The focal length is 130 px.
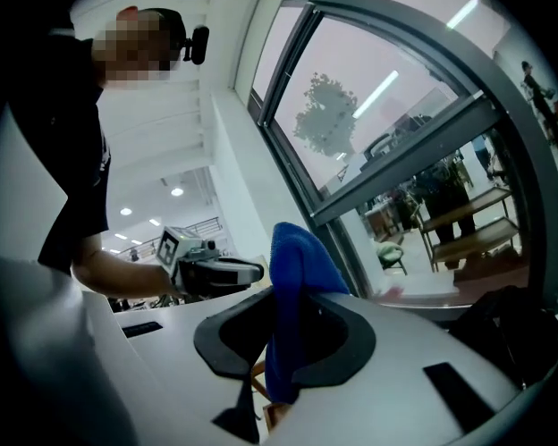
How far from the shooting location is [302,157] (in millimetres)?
745

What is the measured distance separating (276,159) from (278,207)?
34.7cm

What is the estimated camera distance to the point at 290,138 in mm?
771

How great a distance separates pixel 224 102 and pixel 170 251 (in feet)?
4.454

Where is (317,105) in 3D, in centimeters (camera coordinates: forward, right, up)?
(50.9, 18.0, 57.0)

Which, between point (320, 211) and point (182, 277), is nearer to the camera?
point (182, 277)

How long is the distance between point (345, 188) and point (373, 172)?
0.144 m

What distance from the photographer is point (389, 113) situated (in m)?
0.291

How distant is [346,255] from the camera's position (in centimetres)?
77.8

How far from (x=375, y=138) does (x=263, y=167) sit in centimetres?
62.1

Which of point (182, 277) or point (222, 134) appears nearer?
point (182, 277)

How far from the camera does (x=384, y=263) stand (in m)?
1.015

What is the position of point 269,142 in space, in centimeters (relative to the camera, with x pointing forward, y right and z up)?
(86.8, -7.1, 56.7)

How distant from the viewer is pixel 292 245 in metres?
0.096

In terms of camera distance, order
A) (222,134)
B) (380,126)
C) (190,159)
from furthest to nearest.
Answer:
(190,159) > (222,134) > (380,126)

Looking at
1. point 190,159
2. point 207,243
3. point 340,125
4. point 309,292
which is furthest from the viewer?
point 190,159

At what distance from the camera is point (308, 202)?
2.488 ft

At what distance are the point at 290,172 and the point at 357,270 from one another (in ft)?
2.501

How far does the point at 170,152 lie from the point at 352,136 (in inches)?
98.22

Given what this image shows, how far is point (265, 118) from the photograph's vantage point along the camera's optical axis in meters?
0.823

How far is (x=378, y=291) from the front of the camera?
0.745 metres

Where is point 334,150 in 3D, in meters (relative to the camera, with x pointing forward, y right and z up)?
(0.545, 0.254, 0.334)

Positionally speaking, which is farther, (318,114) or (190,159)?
(190,159)
